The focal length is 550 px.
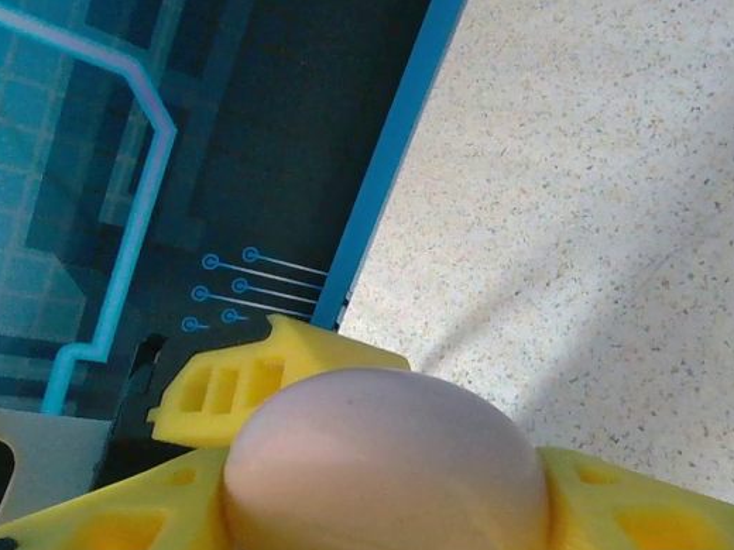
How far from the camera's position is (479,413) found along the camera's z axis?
7.5 cm

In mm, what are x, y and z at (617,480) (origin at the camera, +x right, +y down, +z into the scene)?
(35, 29, 77)

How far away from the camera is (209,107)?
534 mm

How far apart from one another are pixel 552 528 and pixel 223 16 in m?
0.54

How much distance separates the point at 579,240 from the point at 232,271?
37.1 cm

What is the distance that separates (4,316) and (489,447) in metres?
0.56

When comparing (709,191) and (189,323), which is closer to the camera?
(709,191)

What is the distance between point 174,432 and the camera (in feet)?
0.39

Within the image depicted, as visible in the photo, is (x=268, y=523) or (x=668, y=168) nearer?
(x=268, y=523)

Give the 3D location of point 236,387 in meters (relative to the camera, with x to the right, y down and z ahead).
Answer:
(-0.027, 0.023, 0.115)

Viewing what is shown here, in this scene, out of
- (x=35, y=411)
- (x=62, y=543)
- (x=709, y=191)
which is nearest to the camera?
(x=62, y=543)

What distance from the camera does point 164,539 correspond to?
0.06 metres

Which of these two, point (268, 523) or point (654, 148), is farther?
point (654, 148)

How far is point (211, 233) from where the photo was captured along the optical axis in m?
0.57

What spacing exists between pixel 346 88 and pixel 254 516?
566mm

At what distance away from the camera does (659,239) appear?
0.32 m

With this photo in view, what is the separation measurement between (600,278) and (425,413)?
30.5 centimetres

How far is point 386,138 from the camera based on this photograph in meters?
0.62

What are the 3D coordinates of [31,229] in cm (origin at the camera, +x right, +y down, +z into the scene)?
(-30.1, -4.1, 50.0)

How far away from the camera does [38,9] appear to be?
45.0cm

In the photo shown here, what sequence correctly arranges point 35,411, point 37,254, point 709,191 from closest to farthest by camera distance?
point 709,191, point 37,254, point 35,411

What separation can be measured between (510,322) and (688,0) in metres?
0.23

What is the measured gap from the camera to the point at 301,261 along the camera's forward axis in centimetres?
63.3
